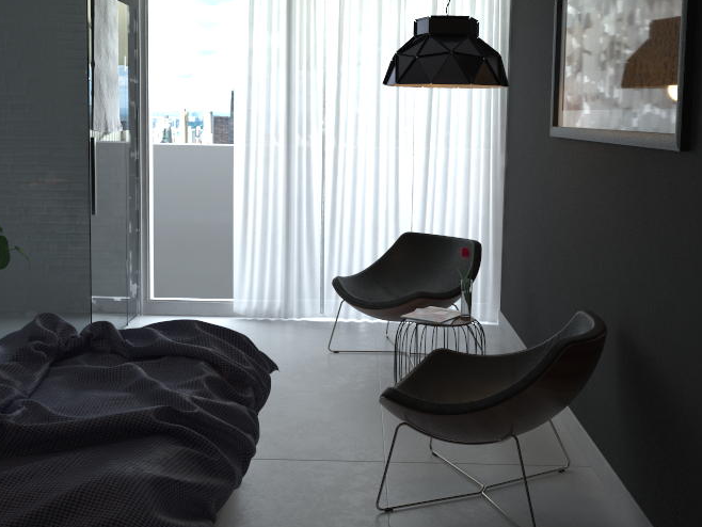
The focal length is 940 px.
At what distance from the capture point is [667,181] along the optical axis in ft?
9.93

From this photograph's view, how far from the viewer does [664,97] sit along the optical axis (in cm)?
304

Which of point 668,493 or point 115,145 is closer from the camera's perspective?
point 668,493

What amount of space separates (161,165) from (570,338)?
4.03m

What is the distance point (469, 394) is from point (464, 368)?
0.44 ft

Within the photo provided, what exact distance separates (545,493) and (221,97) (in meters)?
3.82

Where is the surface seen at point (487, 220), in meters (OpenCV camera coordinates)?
(0.92, -0.30, 6.40)

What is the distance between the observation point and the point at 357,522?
3.36 meters

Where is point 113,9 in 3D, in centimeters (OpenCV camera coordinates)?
(-144, -155, 567)

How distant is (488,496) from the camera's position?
3604mm

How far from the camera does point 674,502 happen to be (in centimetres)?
293

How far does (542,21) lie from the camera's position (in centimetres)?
515

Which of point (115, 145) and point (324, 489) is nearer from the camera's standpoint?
point (324, 489)

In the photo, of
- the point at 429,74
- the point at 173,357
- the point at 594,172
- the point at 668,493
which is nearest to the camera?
the point at 668,493

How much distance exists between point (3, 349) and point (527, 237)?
312cm

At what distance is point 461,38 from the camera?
170 inches

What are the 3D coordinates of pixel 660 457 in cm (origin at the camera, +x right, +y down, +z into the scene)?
(100, 62, 307)

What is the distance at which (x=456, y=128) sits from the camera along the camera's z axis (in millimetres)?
6336

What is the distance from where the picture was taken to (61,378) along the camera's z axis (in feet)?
10.4

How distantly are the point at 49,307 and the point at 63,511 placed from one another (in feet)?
10.8

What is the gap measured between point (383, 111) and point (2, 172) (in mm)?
2490

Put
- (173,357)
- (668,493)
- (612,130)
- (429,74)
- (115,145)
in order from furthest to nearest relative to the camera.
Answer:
(115,145), (429,74), (612,130), (173,357), (668,493)
